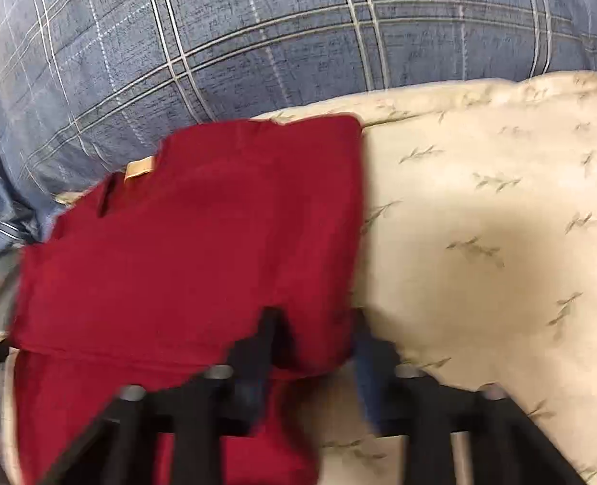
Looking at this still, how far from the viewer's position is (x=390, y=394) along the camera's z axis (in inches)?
2.67

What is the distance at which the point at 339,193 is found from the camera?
13.9 cm

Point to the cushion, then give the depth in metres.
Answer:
(519, 223), 0.111 metres

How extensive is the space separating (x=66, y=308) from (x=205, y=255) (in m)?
0.131

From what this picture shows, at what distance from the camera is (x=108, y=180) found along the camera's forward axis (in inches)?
11.18

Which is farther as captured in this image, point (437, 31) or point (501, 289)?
point (437, 31)

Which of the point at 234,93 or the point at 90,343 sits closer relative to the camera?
the point at 90,343

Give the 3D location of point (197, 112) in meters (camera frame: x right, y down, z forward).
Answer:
(-0.092, -0.116, 0.236)

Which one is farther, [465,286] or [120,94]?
[120,94]

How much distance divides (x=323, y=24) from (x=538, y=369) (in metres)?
0.247

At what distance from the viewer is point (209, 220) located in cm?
15.4

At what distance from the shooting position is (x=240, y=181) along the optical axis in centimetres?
15.9

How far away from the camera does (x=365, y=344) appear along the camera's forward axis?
0.292 ft

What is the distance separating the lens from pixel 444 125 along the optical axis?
164 mm

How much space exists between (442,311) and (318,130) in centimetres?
12.3

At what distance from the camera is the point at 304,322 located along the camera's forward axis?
0.108m

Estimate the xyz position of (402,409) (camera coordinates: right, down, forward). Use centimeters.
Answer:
(2.6, 4.3, 6.3)

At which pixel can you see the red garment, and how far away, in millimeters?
[207, 237], 148 millimeters

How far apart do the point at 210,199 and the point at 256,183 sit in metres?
0.029
